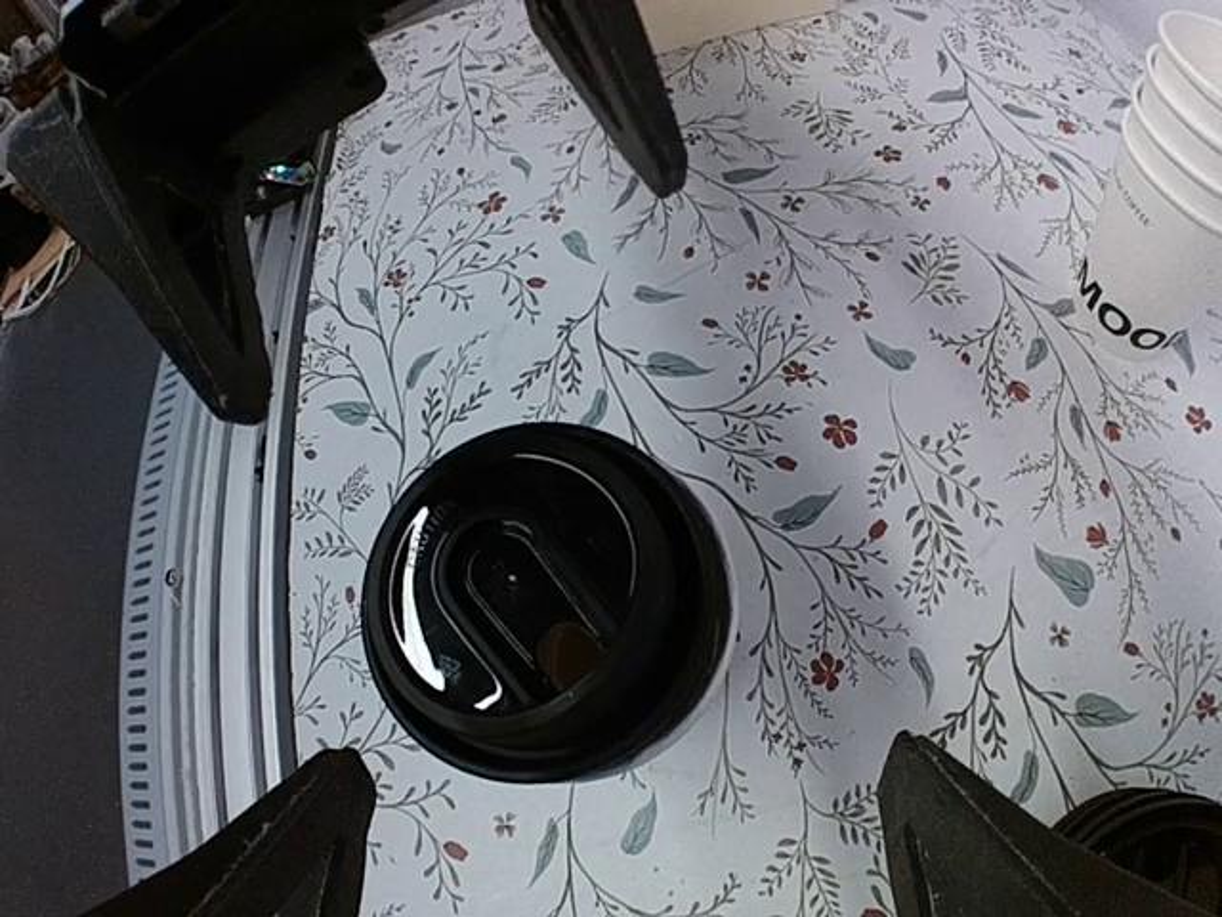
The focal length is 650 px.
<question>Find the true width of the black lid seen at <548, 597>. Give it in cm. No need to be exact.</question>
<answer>approx. 8 cm</answer>
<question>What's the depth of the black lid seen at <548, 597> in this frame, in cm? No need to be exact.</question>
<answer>approx. 14 cm</answer>
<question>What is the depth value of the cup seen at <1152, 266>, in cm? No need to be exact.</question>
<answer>approx. 20 cm</answer>
